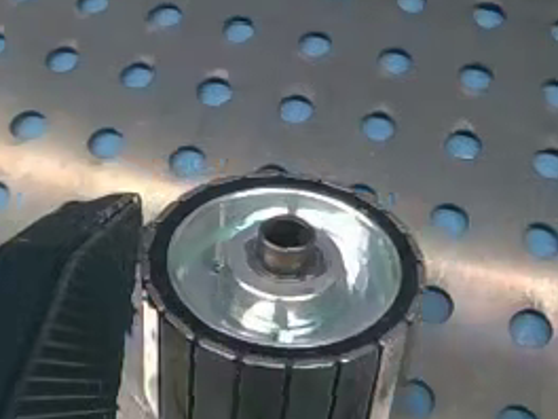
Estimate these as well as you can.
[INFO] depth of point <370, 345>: 0.099 m.
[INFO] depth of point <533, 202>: 0.148 m.
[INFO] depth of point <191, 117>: 0.157 m.
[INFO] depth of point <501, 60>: 0.162 m.
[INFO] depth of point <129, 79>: 0.163 m.
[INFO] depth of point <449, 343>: 0.135 m.
